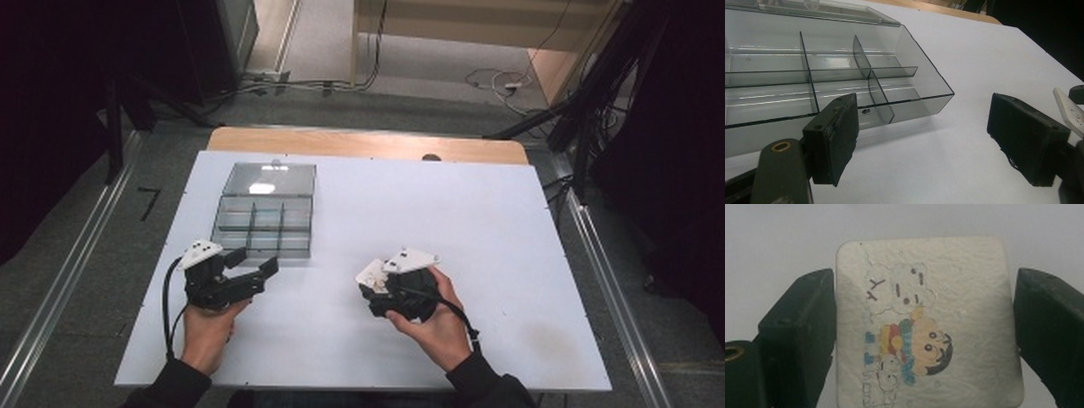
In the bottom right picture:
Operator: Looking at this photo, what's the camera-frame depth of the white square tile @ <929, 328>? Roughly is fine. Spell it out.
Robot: three inches
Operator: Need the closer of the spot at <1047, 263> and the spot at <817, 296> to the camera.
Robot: the spot at <817, 296>
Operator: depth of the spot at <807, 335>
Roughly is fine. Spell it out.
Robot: three inches
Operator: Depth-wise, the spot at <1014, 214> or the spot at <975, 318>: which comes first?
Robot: the spot at <975, 318>
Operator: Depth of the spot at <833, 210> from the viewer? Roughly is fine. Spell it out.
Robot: eight inches
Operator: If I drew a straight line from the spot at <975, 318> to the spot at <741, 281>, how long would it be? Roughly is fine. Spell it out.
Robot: six inches
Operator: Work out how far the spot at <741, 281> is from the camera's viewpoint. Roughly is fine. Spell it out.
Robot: seven inches
